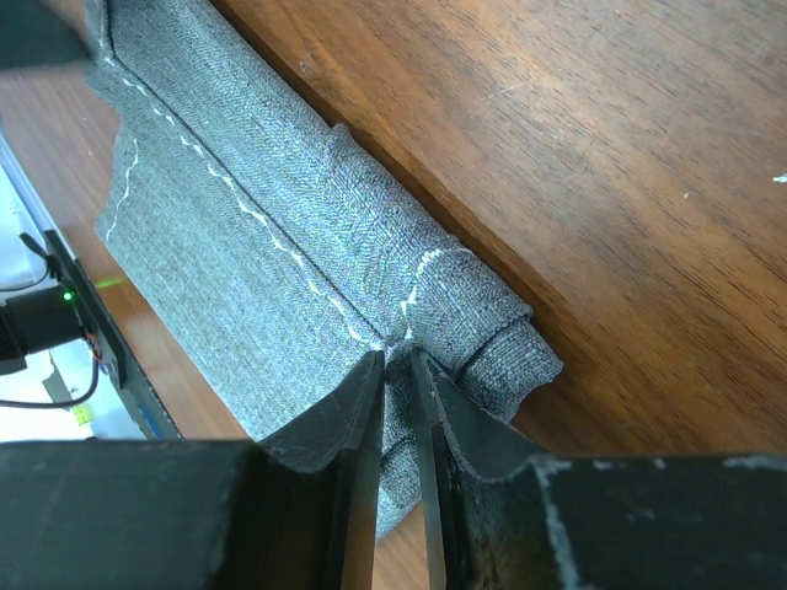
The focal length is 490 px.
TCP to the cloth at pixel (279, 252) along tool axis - 5.3 centimeters
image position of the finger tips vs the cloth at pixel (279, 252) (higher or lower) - lower
